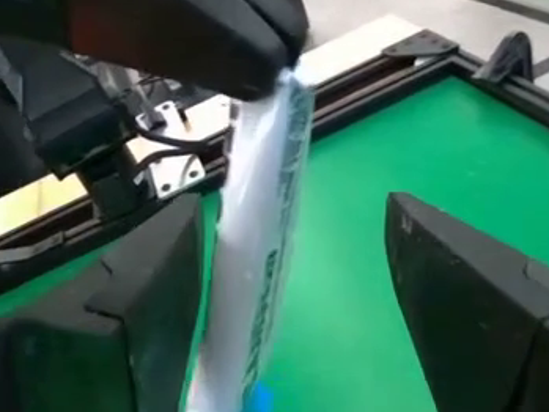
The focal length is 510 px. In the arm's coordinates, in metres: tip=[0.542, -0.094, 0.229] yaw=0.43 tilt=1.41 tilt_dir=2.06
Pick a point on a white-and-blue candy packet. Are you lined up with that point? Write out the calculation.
White-and-blue candy packet: pixel (261, 230)
Where the gripper would land if lowered vertically: (296, 218)
Gap right in the picture ≈ -0.003 m
Gap up in the picture ≈ -0.017 m
Picture right, in the arm's axes = (cos(yaw), sin(yaw)) = (cos(0.43), sin(0.43)) = (0.909, 0.417)
Picture up, in the arm's axes = (-sin(yaw), cos(yaw)) = (-0.417, 0.909)
Move = gap right × picture right + gap up × picture up = -0.003 × (0.909, 0.417) + (-0.017) × (-0.417, 0.909) = (0.004, -0.017) m
Goal = tip + move = (0.542, -0.094) + (0.004, -0.017) = (0.546, -0.111) m
Length of the move = √(0.004² + (-0.017)²) = 0.017 m
Lined up (within 0.02 m)? 0.017 < 0.02, so yes
